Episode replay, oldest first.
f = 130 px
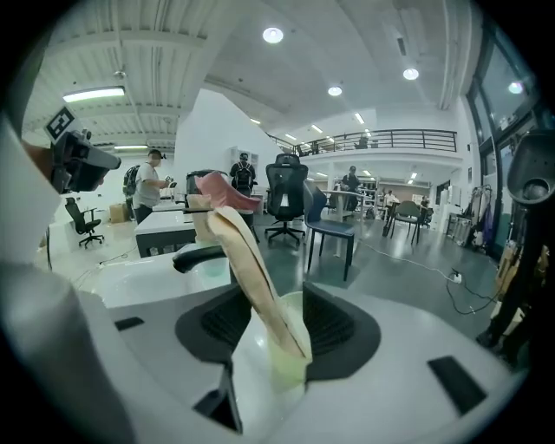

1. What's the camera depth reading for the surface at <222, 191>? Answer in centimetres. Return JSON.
{"result_cm": 127}
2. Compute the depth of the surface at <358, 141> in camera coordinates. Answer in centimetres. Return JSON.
{"result_cm": 472}
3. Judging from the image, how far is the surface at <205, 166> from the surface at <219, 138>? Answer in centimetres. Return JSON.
{"result_cm": 90}
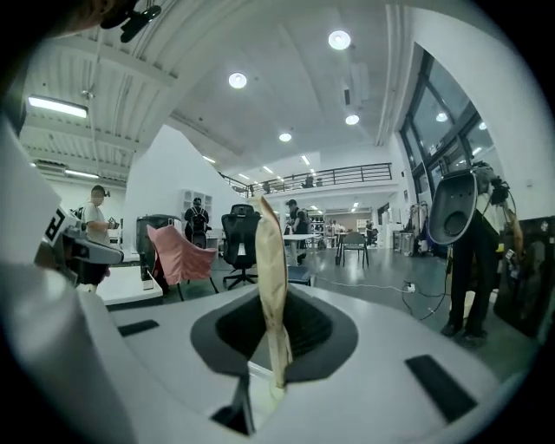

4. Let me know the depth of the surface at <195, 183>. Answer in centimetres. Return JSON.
{"result_cm": 331}
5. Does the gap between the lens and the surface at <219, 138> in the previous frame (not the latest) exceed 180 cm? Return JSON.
{"result": true}
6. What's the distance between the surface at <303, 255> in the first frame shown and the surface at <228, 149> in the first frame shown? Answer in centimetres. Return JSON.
{"result_cm": 327}
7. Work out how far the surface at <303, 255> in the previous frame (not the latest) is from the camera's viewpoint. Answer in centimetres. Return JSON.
{"result_cm": 147}
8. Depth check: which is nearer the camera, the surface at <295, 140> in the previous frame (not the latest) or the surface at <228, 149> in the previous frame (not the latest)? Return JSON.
{"result": "surface at <228, 149> in the previous frame (not the latest)"}
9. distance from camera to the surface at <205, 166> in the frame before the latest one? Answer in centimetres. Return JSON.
{"result_cm": 272}
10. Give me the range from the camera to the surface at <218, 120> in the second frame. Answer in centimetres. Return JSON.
{"result_cm": 475}
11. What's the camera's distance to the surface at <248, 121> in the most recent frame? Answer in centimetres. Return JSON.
{"result_cm": 494}
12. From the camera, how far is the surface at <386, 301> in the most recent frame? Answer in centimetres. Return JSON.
{"result_cm": 108}
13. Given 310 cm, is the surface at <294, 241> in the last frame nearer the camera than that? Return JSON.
{"result": true}
